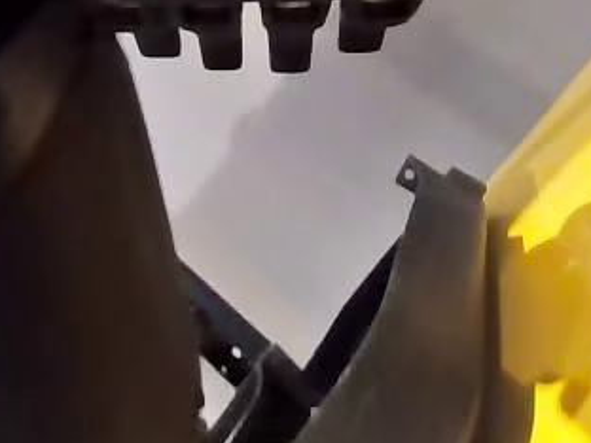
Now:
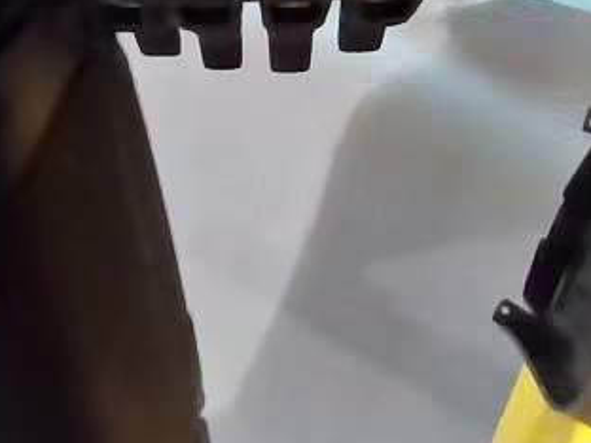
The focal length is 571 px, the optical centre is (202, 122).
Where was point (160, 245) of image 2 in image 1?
on the gripper
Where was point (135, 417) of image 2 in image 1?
on the gripper
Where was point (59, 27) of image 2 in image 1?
on the gripper
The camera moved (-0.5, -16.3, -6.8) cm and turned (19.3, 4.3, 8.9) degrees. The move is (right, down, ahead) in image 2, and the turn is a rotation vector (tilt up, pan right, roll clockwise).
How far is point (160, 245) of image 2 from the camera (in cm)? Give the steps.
Match in image 1: it moves with the camera, so can't triangulate
Estimated depth ≈ 7.5 cm
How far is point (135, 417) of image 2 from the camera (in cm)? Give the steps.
Match in image 1: it moves with the camera, so can't triangulate
Estimated depth ≈ 6.8 cm
